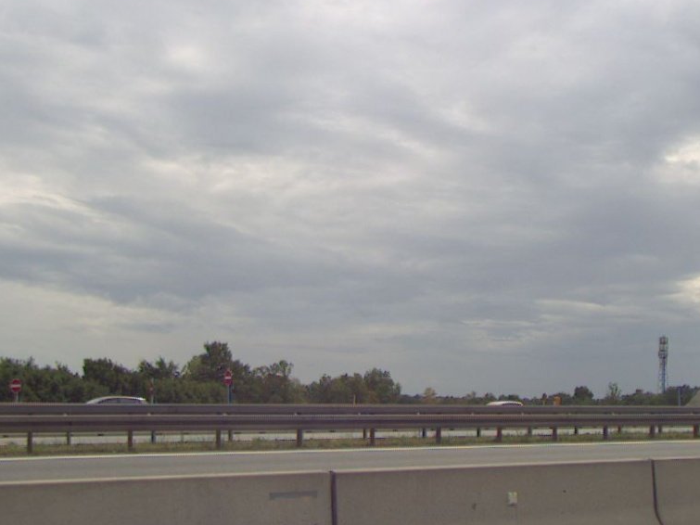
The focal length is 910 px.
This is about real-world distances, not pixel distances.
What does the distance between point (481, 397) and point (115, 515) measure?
70.8 ft

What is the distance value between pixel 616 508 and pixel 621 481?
25cm

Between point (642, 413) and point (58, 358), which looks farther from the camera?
point (58, 358)

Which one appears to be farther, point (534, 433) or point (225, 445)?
point (534, 433)

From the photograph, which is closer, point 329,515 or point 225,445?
point 329,515

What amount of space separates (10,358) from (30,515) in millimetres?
53188

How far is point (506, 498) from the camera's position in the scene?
24.7 feet

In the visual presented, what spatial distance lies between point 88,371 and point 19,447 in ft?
155

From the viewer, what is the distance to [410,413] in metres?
21.8

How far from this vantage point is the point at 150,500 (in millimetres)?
5879

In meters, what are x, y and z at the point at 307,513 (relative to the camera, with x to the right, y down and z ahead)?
(-0.31, 1.76, 6.52)

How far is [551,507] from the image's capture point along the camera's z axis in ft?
25.6

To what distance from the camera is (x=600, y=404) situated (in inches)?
1016

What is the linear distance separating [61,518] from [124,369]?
2379 inches

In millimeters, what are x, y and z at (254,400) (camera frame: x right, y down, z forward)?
(-2108, 2913, 19854)

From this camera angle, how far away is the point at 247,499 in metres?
6.25

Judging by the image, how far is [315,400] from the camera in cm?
2074

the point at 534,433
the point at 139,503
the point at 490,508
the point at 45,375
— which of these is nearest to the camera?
the point at 139,503

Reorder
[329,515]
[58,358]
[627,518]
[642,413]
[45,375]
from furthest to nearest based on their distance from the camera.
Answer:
1. [58,358]
2. [45,375]
3. [642,413]
4. [627,518]
5. [329,515]

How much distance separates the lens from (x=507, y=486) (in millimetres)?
7462

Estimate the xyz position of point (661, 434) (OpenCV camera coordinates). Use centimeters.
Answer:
(841, 448, 2445)

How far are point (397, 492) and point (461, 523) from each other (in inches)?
26.4

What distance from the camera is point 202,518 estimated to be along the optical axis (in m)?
6.05
